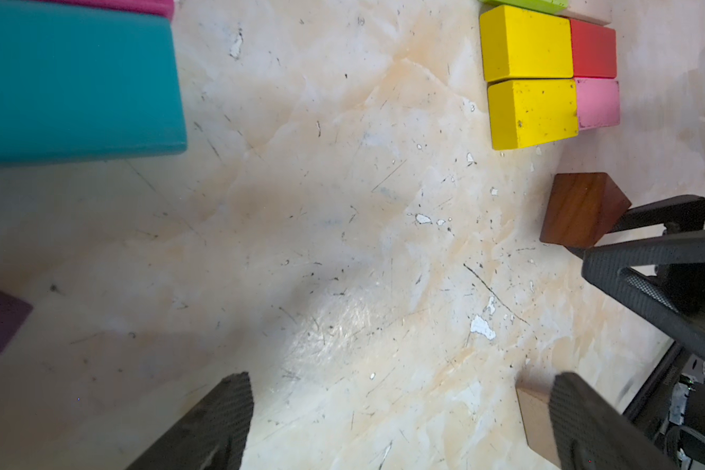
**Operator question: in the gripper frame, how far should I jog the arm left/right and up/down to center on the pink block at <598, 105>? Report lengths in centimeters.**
right 12.5 centimeters, then up 3.5 centimeters

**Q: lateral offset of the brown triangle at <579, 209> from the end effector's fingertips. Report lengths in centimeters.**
right 10.0 centimeters

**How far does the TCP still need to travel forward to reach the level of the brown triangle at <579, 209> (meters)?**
0.108 meters

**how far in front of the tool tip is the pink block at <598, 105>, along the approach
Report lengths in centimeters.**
15.7 centimeters

